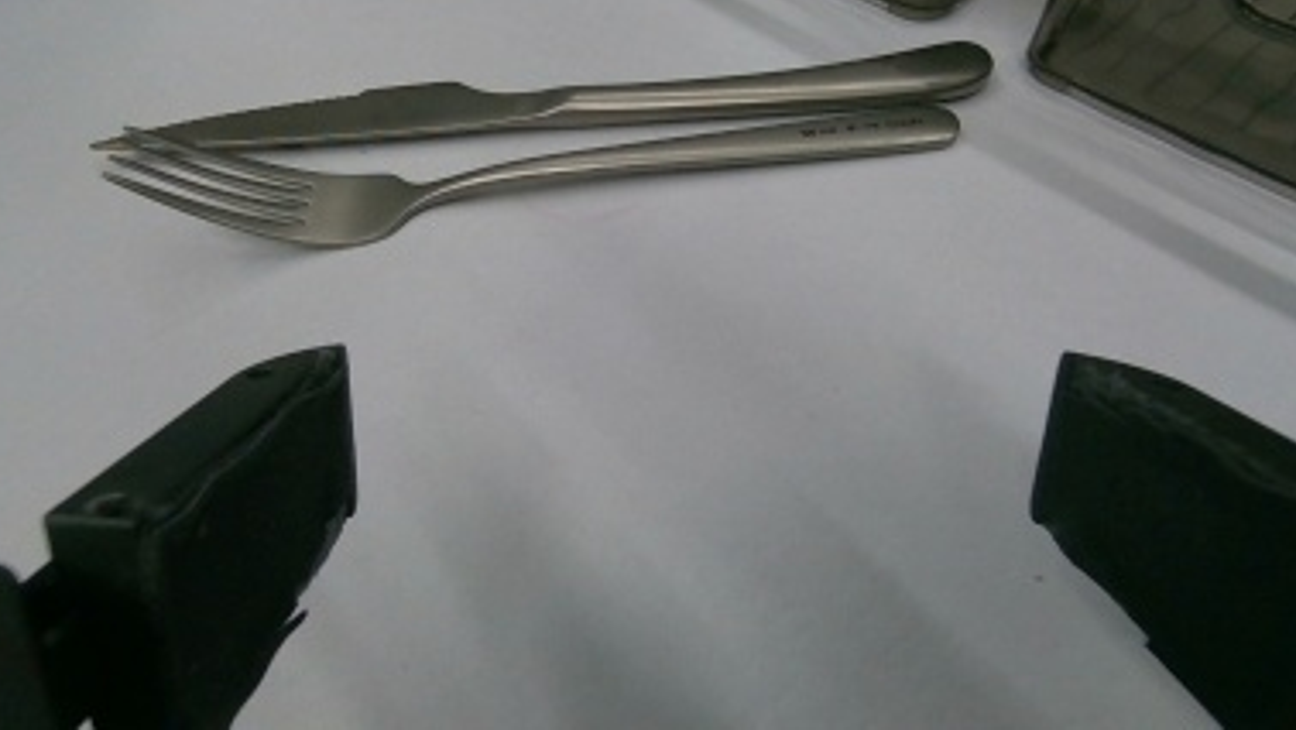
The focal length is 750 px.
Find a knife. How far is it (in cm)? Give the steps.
Position in the image: (941, 70)
Opposite edges: (166, 134), (990, 69)
Span in the image = √((990 - 166)² + (134 - 69)²) = 827 px
Physical span ≈ 21.4 cm
Distance = focal length · physical span / span in the image = 750 · 21.4 / 827 = 19.4 cm
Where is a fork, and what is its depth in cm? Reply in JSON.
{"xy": [282, 203], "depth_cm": 18.4}
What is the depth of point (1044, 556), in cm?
11.9
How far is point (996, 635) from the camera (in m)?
0.113
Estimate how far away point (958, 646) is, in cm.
11.2
